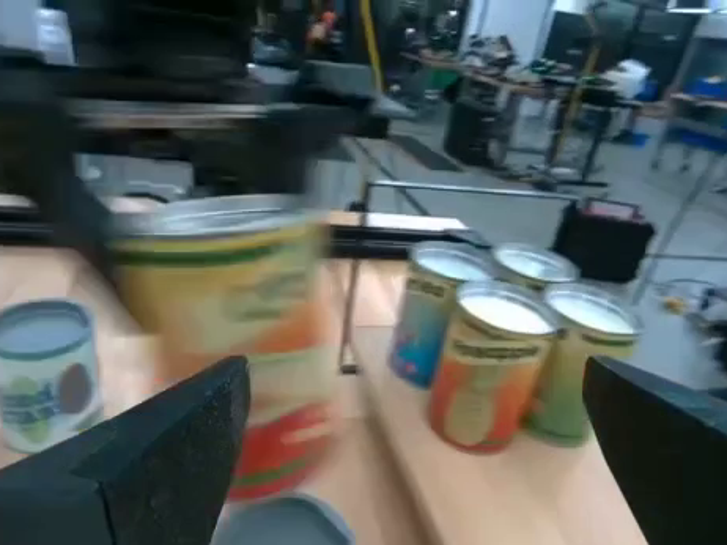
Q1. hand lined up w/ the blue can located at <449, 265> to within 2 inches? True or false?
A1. false

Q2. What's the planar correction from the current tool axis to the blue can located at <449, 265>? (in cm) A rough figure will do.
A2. You'd move 4 centimetres right and 6 centimetres down.

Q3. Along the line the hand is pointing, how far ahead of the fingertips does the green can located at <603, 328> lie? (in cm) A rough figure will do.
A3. The green can located at <603, 328>: 20 centimetres.

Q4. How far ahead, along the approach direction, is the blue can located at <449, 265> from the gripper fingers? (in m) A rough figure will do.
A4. Approx. 0.26 metres.

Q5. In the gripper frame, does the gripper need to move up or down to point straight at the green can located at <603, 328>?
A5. Move down.

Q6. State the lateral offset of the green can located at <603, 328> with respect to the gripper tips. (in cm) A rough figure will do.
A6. Something like 13 centimetres right.

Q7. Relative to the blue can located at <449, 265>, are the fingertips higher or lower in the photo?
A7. In the photo, the fingertips appear lower than the blue can located at <449, 265>.

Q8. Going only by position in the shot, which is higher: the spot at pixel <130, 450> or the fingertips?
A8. The fingertips are higher in the shot.

